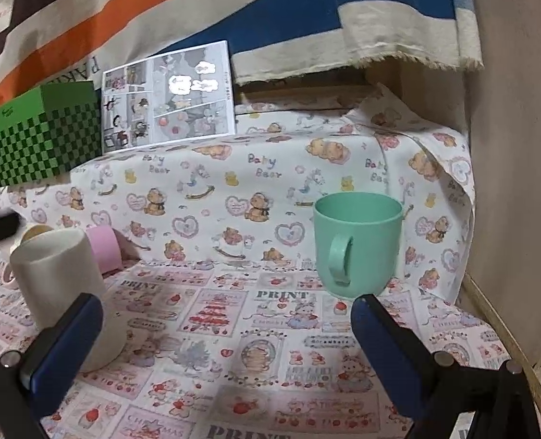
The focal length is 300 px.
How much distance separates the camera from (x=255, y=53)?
0.353 meters

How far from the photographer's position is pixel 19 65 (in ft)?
1.039

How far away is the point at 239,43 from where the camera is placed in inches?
14.62

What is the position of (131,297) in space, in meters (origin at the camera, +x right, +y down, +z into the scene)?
(-0.157, 0.092, 0.305)

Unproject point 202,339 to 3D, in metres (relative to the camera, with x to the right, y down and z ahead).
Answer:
(-0.059, 0.108, 0.244)

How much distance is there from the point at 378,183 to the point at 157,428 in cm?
31.7

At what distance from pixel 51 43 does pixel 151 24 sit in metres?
0.185

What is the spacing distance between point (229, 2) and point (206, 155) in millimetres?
228

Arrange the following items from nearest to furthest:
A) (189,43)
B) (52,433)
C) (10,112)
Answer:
(52,433) → (10,112) → (189,43)

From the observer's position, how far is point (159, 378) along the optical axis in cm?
19.9

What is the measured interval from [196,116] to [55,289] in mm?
320

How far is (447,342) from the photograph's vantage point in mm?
216

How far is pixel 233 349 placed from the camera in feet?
0.764

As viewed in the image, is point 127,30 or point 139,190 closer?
point 139,190

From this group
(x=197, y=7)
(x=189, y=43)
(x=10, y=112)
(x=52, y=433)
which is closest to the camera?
(x=52, y=433)

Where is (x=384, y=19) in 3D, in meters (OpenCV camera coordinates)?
(0.102, -0.163, 0.192)

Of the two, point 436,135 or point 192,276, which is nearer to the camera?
point 436,135

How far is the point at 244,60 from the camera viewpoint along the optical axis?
0.374 meters

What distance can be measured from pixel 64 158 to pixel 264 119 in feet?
0.968

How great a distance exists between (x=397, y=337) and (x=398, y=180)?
0.260 meters

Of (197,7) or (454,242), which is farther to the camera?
(197,7)

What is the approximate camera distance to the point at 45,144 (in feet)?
1.002

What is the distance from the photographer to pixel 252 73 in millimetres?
368
